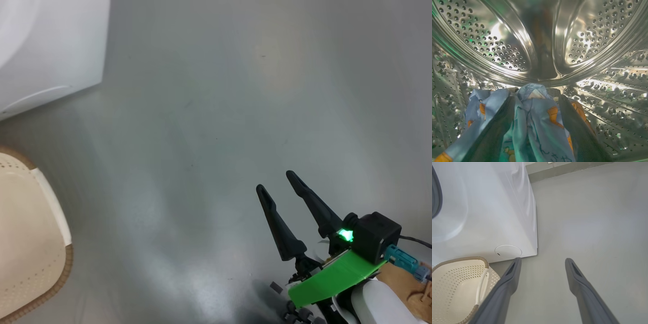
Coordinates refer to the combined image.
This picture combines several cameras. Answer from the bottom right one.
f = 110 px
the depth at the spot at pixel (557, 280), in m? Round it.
0.42
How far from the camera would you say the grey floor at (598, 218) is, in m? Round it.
0.55
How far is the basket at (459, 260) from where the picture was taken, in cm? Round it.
42
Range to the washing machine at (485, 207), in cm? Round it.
28
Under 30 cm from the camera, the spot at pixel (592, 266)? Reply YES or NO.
NO.
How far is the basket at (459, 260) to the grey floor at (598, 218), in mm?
650
